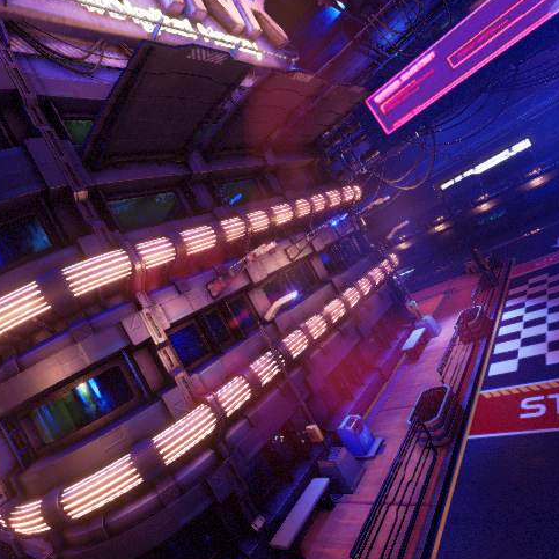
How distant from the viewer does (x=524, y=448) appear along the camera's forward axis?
32.8 ft

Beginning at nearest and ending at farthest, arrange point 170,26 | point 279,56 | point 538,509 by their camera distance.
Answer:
point 538,509, point 170,26, point 279,56

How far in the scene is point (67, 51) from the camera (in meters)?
11.5

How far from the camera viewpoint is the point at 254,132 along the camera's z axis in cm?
1582

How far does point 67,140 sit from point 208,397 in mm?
8369

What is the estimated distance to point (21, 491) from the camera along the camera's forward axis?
9200mm

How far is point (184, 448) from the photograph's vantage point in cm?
884

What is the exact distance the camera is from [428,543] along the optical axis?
8.40 metres

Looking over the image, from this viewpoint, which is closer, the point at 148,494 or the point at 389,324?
the point at 148,494

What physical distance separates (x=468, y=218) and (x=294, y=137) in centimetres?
3356

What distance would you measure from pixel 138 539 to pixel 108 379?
4013mm

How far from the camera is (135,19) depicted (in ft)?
43.5

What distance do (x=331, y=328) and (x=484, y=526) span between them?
903 centimetres

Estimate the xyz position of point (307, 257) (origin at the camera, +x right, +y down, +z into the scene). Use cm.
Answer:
(126, -102, 1797)

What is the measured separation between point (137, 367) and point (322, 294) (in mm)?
9280

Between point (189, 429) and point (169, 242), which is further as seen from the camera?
point (169, 242)

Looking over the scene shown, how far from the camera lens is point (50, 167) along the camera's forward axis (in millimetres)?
9555

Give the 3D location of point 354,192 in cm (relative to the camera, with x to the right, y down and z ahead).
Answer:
(420, -492, 2180)

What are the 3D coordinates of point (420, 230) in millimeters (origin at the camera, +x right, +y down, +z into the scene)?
(17652, -6053, 48888)

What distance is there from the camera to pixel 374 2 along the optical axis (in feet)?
117

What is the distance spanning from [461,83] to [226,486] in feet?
79.1

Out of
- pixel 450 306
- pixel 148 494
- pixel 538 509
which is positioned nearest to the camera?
pixel 538 509
